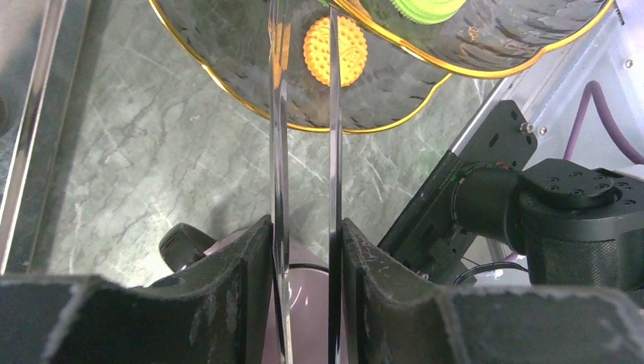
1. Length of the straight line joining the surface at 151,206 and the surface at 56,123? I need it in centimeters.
6.9 centimeters
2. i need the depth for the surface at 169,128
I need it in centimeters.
20.8 centimeters
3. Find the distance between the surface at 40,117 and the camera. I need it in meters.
0.180 meters
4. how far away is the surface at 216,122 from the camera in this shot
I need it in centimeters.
21.9 centimeters
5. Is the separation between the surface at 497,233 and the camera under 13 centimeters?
No
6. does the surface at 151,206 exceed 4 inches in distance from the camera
Yes
